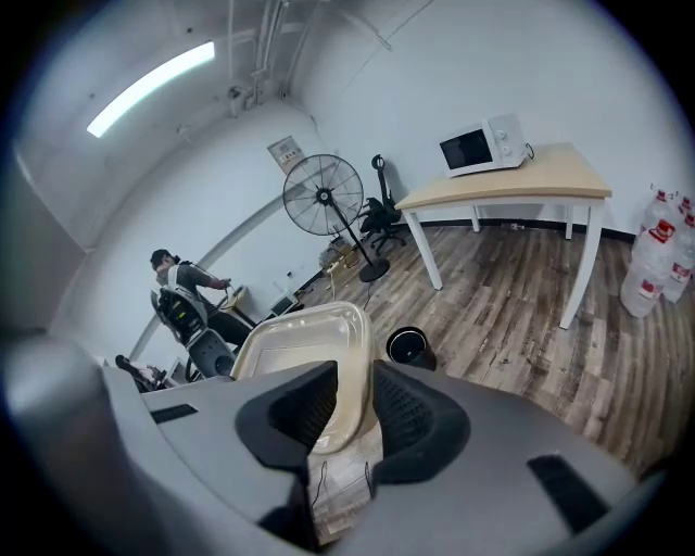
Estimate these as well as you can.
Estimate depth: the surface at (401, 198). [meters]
2.30

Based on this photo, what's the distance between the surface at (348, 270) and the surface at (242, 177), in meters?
2.27

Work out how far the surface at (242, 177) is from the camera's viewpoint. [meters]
2.10

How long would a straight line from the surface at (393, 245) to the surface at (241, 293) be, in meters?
2.37

